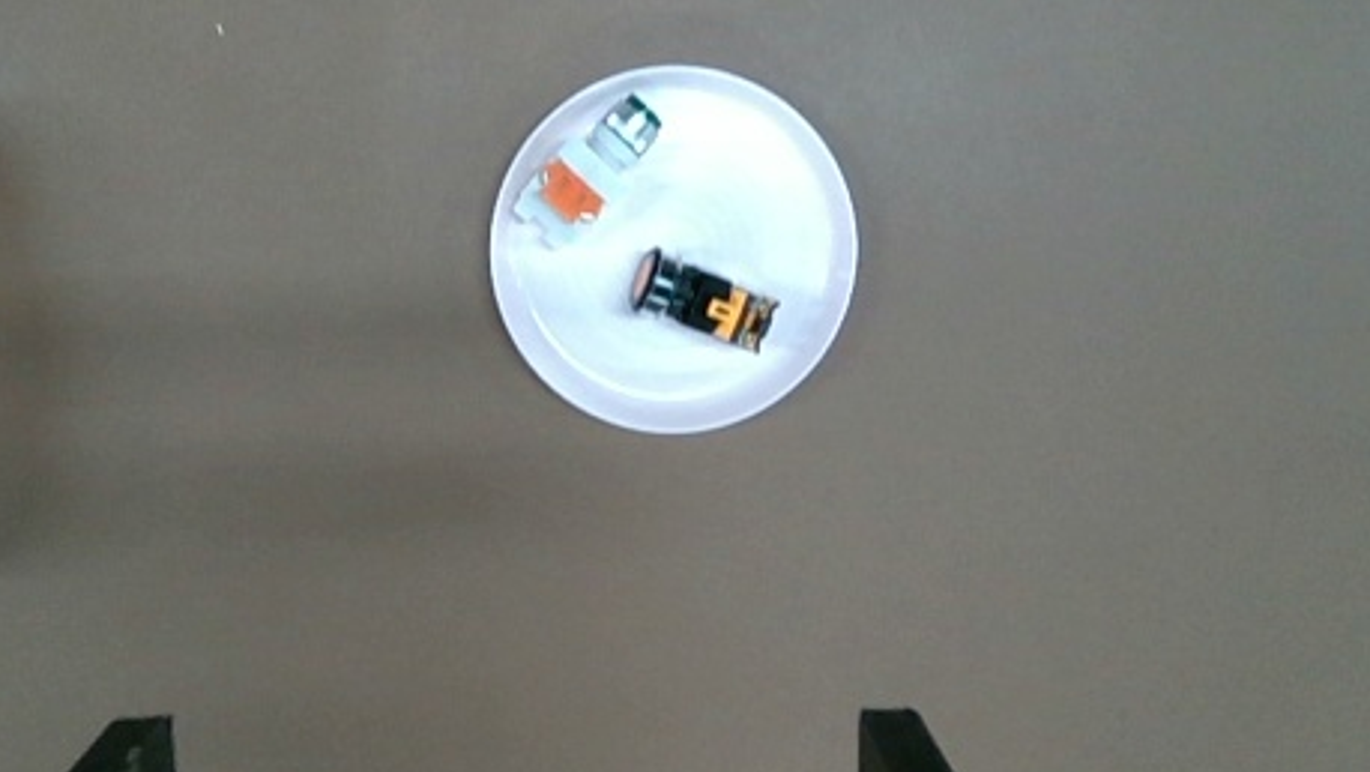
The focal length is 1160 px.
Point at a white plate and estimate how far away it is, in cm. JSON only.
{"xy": [677, 204], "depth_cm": 59.6}
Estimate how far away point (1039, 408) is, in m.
0.61
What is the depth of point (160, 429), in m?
0.61
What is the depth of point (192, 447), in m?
0.62
